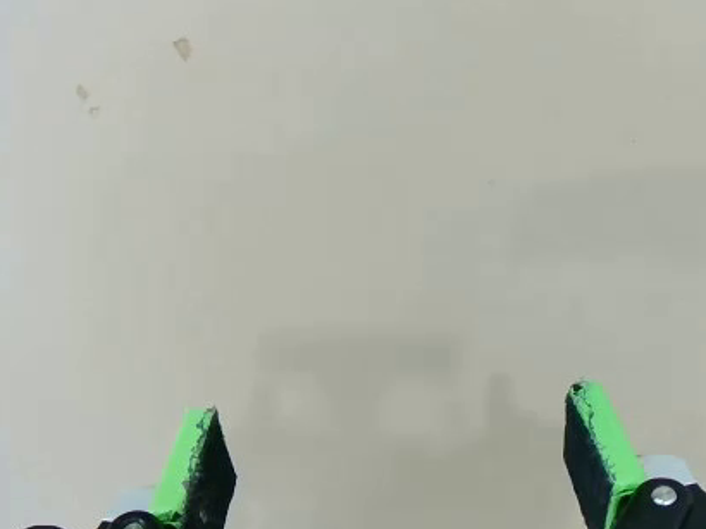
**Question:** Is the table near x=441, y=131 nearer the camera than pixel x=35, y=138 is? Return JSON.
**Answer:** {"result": true}

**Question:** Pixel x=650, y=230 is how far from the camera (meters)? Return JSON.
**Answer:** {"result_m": 0.229}

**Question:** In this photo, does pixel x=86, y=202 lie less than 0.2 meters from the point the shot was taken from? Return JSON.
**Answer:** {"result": false}

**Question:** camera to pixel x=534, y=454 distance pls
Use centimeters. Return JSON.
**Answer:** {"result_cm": 23.2}

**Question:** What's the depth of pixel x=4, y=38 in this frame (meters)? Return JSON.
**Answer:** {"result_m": 0.303}

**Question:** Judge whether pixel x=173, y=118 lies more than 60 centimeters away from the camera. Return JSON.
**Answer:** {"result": false}

